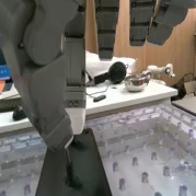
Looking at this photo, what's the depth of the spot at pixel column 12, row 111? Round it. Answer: 69 cm
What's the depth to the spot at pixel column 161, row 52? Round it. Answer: 267 cm
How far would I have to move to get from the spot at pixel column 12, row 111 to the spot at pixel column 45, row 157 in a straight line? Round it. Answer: 60 cm
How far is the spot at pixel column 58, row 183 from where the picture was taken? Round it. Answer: 15 cm
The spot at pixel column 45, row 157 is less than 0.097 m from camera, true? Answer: no
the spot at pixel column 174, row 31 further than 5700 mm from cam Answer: no
